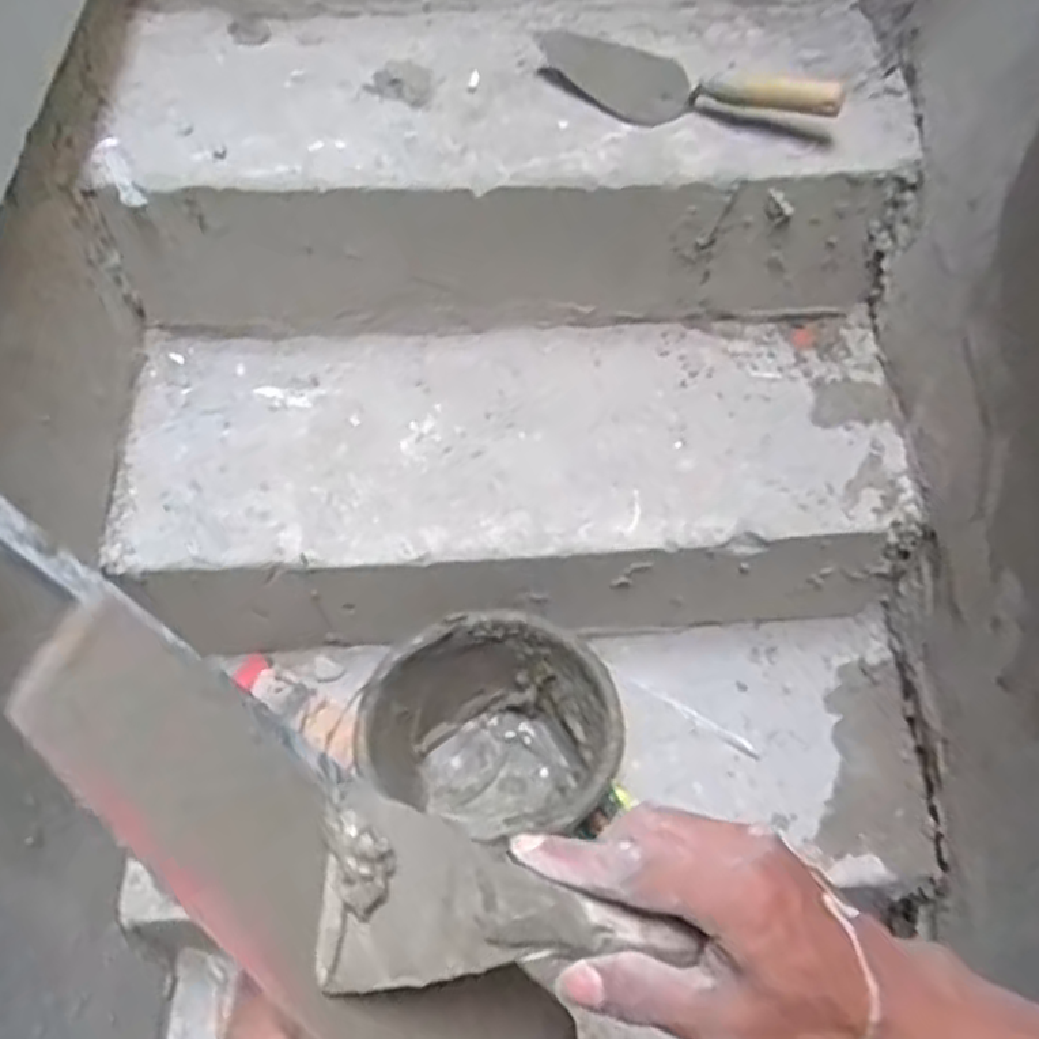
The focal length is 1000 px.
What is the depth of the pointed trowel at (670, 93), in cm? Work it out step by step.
Endpoints: (537, 44), (842, 101)
Actual size ≈ 30.5 cm
Size in the image = √((842 − 537)² + (101 − 44)²) = 310 px
Depth = focal length × actual size ÷ size in the image = 1000 × 30.5 ÷ 310 = 98.4 cm
